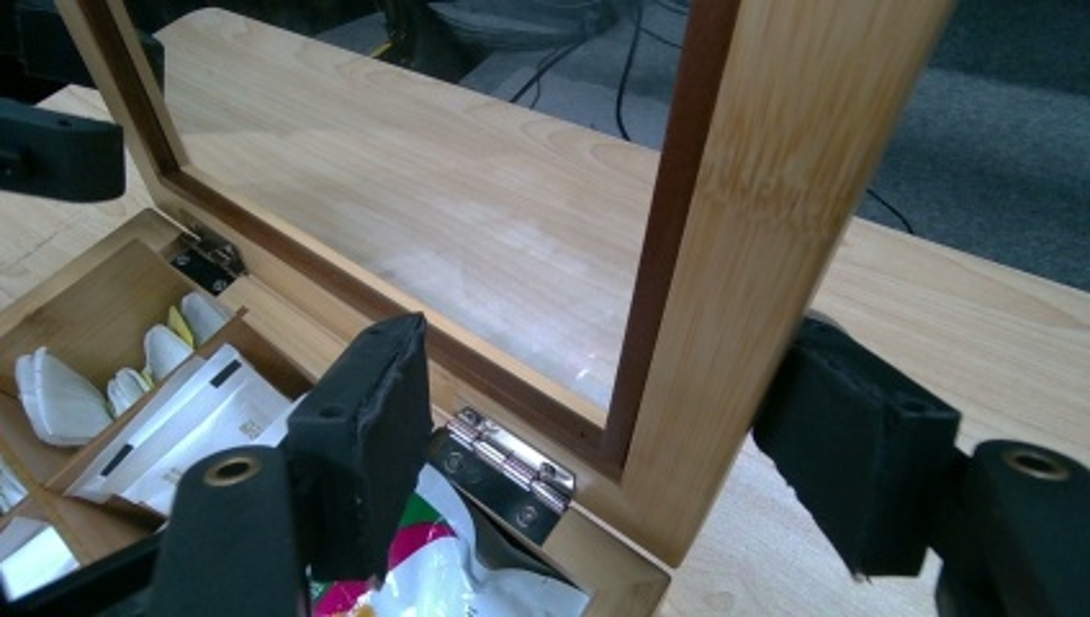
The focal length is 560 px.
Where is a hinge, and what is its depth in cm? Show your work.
Position in the image: (489, 464)
Edge pixels: (481, 502), (521, 442)
Size in pixels = sqrt((521 - 481)^2 + (502 - 442)^2) = 72 px
Real size: about 1.8 cm
Depth = focal length * real size / size in pixels = 560 * 1.8 / 72 = 14.0 cm
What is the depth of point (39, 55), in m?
0.19
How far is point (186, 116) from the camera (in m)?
0.39
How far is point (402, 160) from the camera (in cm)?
32.9
